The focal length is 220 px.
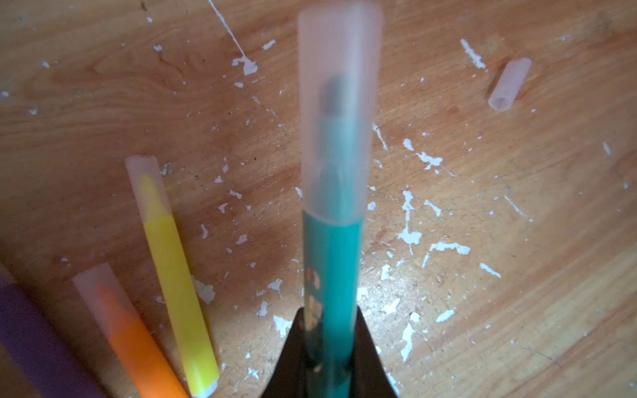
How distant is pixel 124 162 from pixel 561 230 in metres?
0.316

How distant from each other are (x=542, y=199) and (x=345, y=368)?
0.204 meters

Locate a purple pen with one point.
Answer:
(31, 341)

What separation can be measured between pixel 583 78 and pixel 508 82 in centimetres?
8.8

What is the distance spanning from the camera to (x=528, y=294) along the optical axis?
0.168 m

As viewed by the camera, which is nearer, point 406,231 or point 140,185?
point 140,185

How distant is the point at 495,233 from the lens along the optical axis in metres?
0.168

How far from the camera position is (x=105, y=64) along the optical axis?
0.139 meters

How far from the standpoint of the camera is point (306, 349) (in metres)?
0.076

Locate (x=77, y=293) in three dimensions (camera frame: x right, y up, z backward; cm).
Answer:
(-14.1, -5.5, -12.9)

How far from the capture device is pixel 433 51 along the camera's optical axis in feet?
0.566

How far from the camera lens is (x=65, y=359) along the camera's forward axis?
12.1 cm

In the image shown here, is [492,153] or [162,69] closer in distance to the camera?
[162,69]

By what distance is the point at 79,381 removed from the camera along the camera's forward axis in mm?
120

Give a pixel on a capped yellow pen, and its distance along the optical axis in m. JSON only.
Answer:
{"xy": [176, 275], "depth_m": 0.127}

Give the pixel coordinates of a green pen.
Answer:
[331, 268]

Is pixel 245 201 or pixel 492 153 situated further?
pixel 492 153

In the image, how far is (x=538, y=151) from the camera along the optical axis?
17.9cm

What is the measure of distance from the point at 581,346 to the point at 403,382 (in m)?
0.146

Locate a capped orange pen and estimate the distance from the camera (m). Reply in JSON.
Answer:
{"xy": [134, 341], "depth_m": 0.122}

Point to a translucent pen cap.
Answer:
[339, 110]

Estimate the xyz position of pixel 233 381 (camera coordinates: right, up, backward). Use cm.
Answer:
(-5.4, -10.8, -13.6)
